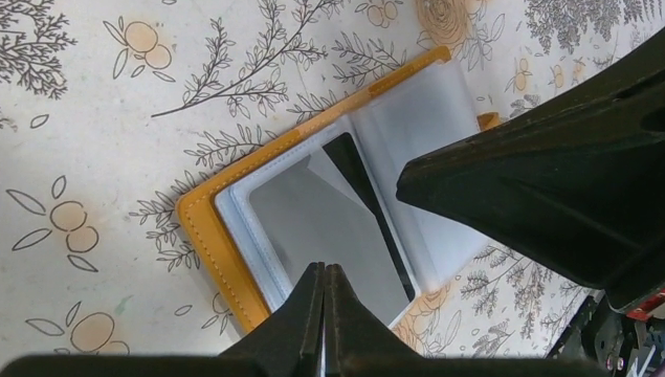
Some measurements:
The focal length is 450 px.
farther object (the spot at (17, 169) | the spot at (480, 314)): the spot at (480, 314)
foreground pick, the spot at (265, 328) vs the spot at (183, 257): the spot at (265, 328)
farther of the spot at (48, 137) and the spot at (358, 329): the spot at (48, 137)
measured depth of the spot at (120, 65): 0.143m
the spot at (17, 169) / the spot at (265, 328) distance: 0.090m
